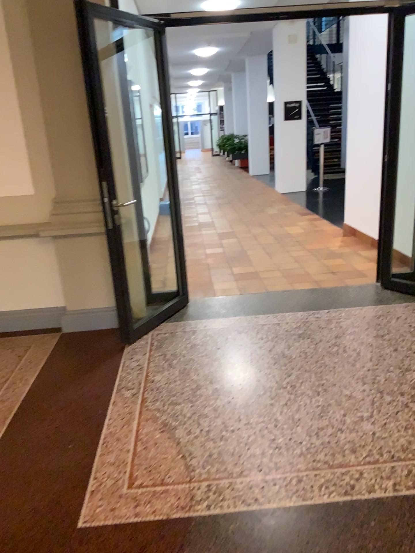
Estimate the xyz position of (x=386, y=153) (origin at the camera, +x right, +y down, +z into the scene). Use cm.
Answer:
(147, -95, 375)

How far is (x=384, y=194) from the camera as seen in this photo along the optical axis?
3902mm

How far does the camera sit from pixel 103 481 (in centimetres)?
209

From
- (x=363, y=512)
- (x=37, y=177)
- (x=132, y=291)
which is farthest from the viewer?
(x=132, y=291)

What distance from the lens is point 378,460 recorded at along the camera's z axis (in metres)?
2.11

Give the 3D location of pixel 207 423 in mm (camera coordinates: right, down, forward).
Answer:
(5, 816, 2455)

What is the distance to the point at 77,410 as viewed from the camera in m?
2.65

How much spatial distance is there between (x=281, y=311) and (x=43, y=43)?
8.92ft

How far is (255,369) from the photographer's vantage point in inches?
118

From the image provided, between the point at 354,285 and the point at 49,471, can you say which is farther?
the point at 354,285

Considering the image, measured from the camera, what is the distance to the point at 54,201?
11.7 feet

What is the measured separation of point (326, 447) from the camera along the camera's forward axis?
221cm

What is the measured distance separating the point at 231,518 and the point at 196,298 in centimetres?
259

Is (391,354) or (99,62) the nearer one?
(391,354)

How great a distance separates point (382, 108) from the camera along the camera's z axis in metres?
3.72

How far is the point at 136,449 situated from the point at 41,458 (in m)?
0.47

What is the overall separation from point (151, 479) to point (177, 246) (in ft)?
6.95

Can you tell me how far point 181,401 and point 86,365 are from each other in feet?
2.86

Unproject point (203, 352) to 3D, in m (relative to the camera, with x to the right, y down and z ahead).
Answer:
(-0.02, 0.58, 3.28)

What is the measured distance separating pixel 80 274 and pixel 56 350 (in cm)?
61

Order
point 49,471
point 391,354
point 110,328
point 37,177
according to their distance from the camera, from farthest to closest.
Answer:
1. point 110,328
2. point 37,177
3. point 391,354
4. point 49,471

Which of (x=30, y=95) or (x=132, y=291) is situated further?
(x=132, y=291)

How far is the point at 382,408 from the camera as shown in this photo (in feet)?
8.15
